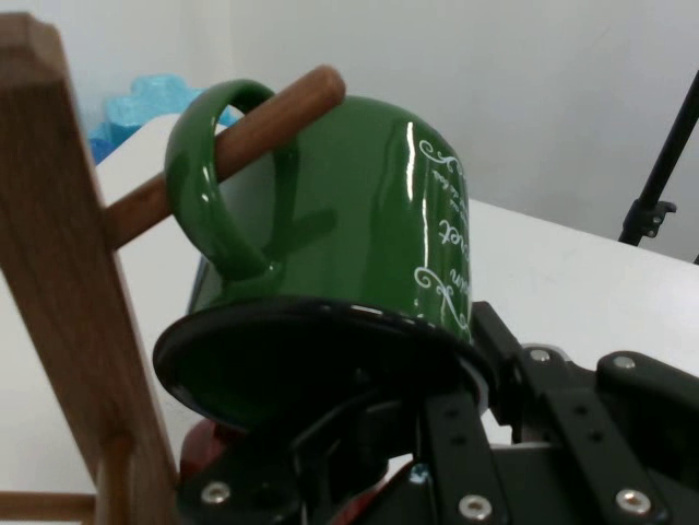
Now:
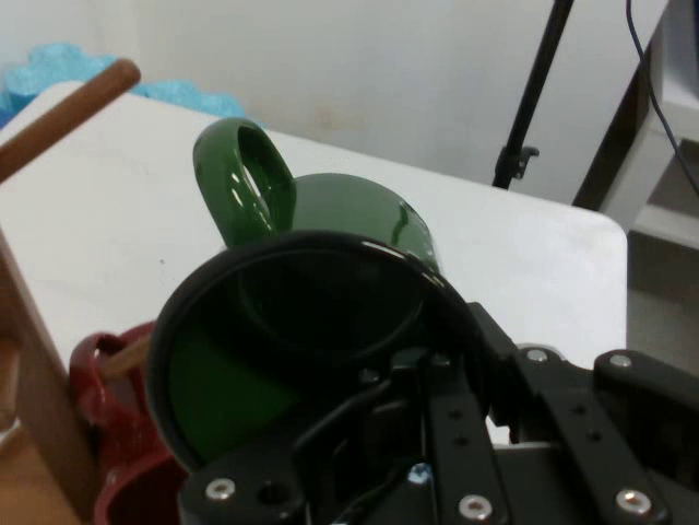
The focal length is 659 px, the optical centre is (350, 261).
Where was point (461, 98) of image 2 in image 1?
[573, 146]
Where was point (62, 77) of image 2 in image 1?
[165, 109]
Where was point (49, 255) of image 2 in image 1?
[145, 298]
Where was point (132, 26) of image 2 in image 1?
[231, 62]
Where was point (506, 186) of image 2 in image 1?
[635, 243]
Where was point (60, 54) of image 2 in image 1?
[163, 85]
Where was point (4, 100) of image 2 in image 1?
[105, 130]
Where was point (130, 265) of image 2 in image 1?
hidden
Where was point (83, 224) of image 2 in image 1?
[182, 266]
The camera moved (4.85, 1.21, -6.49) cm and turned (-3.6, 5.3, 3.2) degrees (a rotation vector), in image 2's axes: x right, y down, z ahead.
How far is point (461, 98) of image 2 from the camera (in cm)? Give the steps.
In image 1: (573, 146)
Lens distortion: small
With the camera's turn undone = (573, 146) rotated by (3.6, -5.3, -3.2) degrees = (502, 96)
Parallax in x = 502 − 461 = 41 px
Pixels from centre = 502 − 350 = 152 px
Depth = (focal length × move right − pixels from centre × move ahead) / parallax = (659 × 4.85 − 152 × (-6.49)) / 41 = (3196.15 − (-986.48)) / 41 = 4182.63 / 41 = 102.0 cm
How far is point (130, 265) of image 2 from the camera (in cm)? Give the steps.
In image 1: hidden, so can't triangulate
Estimated depth ≈ 53.2 cm
